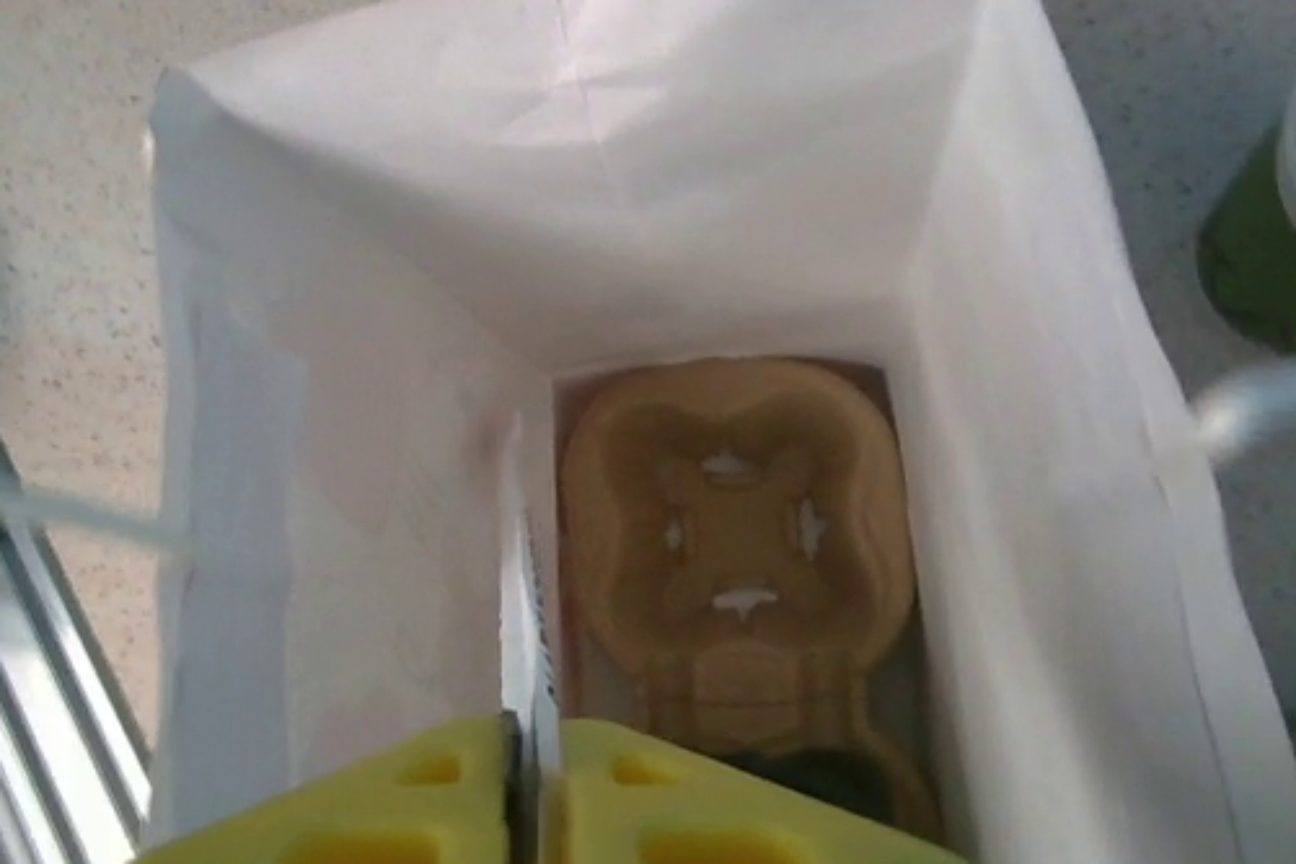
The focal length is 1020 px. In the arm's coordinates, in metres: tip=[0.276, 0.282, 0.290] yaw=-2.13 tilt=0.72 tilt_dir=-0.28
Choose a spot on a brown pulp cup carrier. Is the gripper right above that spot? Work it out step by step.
Brown pulp cup carrier: pixel (730, 526)
Where the gripper would land: (711, 671)
Gap right in the picture ≈ 0.007 m
Gap up in the picture ≈ 0.048 m
Picture right, in the arm's axes = (cos(yaw), sin(yaw)) = (cos(-2.13), sin(-2.13)) = (-0.531, -0.848)
Picture up, in the arm's axes = (-sin(yaw), cos(yaw)) = (0.848, -0.531)
Move = gap right · picture right + gap up · picture up = 0.007 · (-0.531, -0.848) + 0.048 · (0.848, -0.531) = (0.037, -0.031) m
Goal = tip + move = (0.276, 0.282) + (0.037, -0.031) = (0.313, 0.251) m
Length of the move = √(0.037² + (-0.031)²) = 0.048 m
Lined up (within 0.02 m)? 0.048 ≥ 0.02, so no
